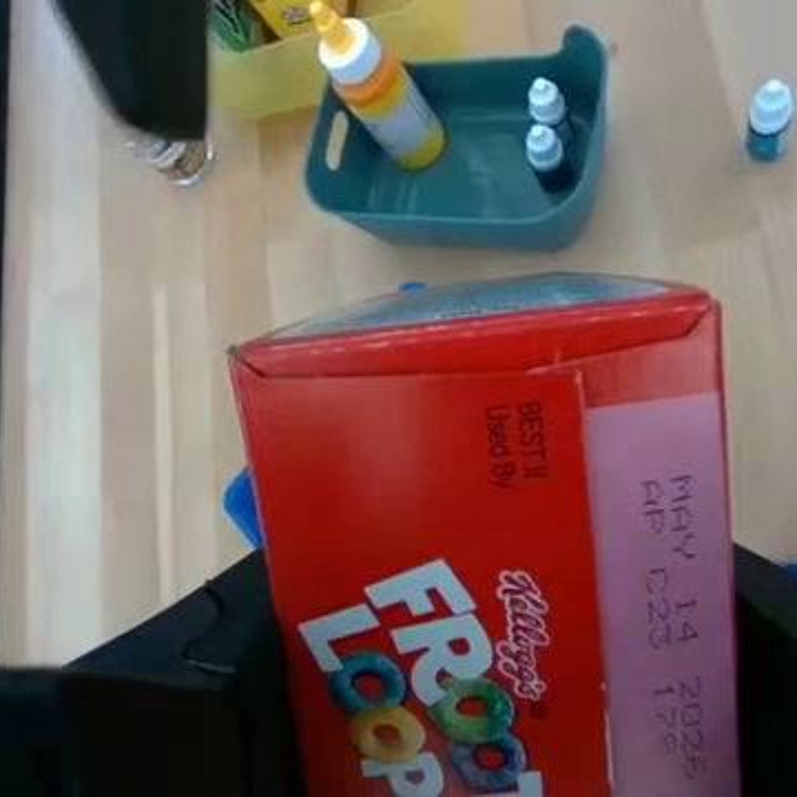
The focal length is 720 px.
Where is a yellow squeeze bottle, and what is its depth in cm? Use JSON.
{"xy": [375, 87], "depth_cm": 35.9}
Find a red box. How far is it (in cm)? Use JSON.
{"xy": [488, 430], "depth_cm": 6.4}
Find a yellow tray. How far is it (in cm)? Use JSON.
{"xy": [266, 80], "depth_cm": 44.6}
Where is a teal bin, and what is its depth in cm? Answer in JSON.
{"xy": [468, 202], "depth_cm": 41.3}
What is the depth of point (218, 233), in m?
0.48
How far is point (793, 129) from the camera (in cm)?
35.4
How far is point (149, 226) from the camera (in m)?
0.51
